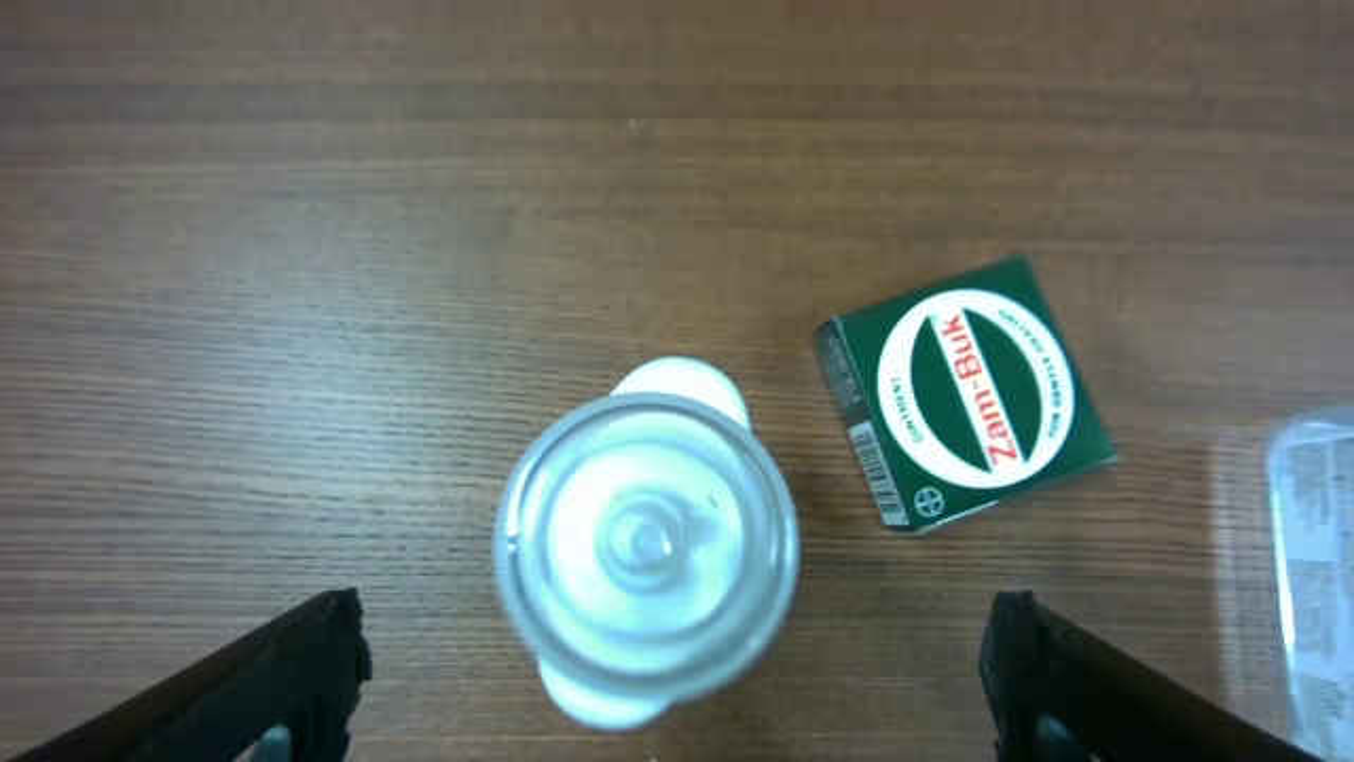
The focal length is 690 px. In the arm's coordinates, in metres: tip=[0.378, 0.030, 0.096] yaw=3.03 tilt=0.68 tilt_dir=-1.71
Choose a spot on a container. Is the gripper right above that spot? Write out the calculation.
Container: pixel (618, 623)
Where the gripper would land: (671, 621)
Offset right in the picture ≈ -0.007 m
Offset up in the picture ≈ 0.000 m
Picture right, in the arm's axes = (cos(yaw), sin(yaw)) = (cos(3.03), sin(3.03)) = (-0.994, 0.111)
Picture up, in the arm's axes = (-sin(yaw), cos(yaw)) = (-0.111, -0.994)
Move = offset right × picture right + offset up × picture up = -0.007 × (-0.994, 0.111) + 0.000 × (-0.111, -0.994) = (0.007, -0.001) m
Target = tip + move = (0.378, 0.030) + (0.007, -0.001) = (0.385, 0.029) m
Length of the move = √(0.007² + (-0.001)²) = 0.007 m
Lined up (within 0.02 m)? 0.007 < 0.02, so yes
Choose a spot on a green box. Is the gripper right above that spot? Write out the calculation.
Green box: pixel (970, 415)
Where the gripper would land: (671, 621)
Offset right in the picture ≈ 0.083 m
Offset up in the picture ≈ 0.046 m
Picture right, in the arm's axes = (cos(yaw), sin(yaw)) = (cos(3.03), sin(3.03)) = (-0.994, 0.111)
Picture up, in the arm's axes = (-sin(yaw), cos(yaw)) = (-0.111, -0.994)
Move = offset right × picture right + offset up × picture up = 0.083 × (-0.994, 0.111) + 0.046 × (-0.111, -0.994) = (-0.088, -0.037) m
Target = tip + move = (0.378, 0.030) + (-0.088, -0.037) = (0.290, -0.007) m
Length of the move = √((-0.088)² + (-0.037)²) = 0.095 m
Lined up (within 0.02 m)? 0.095 ≥ 0.02, so no
